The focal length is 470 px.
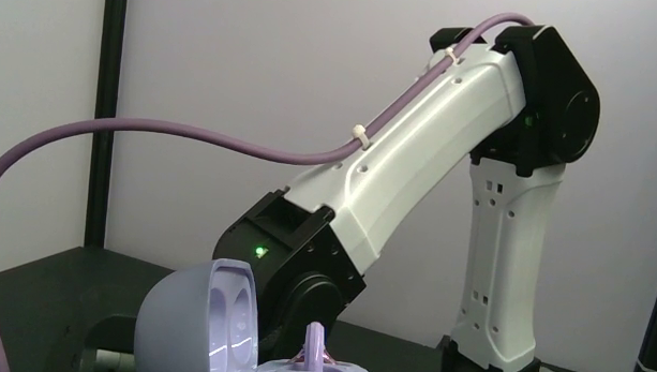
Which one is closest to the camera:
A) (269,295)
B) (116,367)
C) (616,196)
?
(116,367)

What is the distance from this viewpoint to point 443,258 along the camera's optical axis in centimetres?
78.5

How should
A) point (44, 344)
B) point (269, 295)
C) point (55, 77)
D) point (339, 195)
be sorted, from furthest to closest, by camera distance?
point (55, 77), point (44, 344), point (339, 195), point (269, 295)

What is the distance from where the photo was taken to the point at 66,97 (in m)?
0.83

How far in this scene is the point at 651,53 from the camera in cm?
67.2

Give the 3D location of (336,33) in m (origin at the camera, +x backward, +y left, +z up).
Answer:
(-0.790, -0.012, 0.259)

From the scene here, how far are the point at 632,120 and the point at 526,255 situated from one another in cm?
42.2

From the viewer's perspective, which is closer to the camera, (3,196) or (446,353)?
(446,353)

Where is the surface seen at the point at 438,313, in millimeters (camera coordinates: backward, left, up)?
(-797, -185, -215)

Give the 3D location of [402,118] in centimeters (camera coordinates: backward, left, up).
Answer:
(-30.4, -4.7, 4.4)

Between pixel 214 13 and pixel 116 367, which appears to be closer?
pixel 116 367

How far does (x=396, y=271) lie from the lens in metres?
0.81

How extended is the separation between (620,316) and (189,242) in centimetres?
74.7

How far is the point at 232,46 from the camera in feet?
2.77

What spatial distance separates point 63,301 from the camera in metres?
0.69

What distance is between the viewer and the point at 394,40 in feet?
2.51

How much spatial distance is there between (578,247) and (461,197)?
0.19 metres

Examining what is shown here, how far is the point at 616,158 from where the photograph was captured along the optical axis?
2.297ft

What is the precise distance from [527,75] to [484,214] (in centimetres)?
13.1

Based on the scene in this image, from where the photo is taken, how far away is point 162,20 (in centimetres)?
87.8

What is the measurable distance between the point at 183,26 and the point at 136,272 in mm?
469

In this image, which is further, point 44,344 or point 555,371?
point 555,371

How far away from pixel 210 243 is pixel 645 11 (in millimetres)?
804
